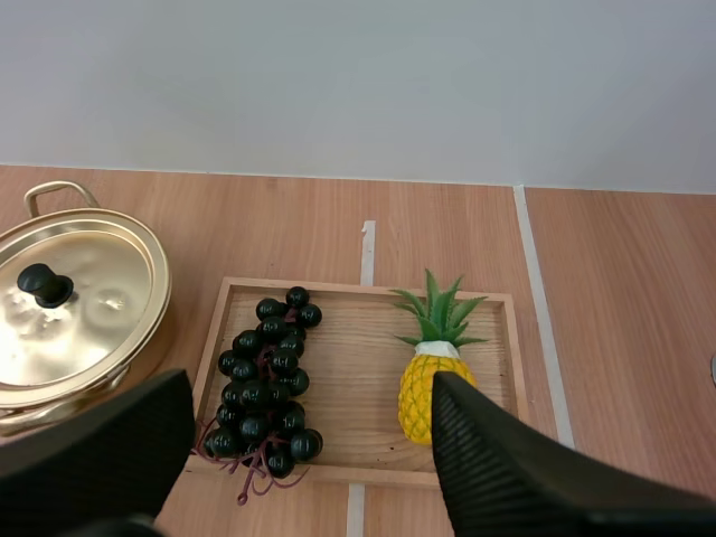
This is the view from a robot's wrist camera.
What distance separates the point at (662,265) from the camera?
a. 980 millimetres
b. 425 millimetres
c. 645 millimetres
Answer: b.
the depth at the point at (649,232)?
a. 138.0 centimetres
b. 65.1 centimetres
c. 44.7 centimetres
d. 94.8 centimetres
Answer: c.
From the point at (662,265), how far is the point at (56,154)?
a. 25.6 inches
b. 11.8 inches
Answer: a.
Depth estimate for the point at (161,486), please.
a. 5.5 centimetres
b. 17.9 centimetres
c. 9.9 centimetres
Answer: c.
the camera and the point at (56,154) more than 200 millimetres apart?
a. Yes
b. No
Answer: a.
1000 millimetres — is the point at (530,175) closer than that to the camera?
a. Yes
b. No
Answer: a.
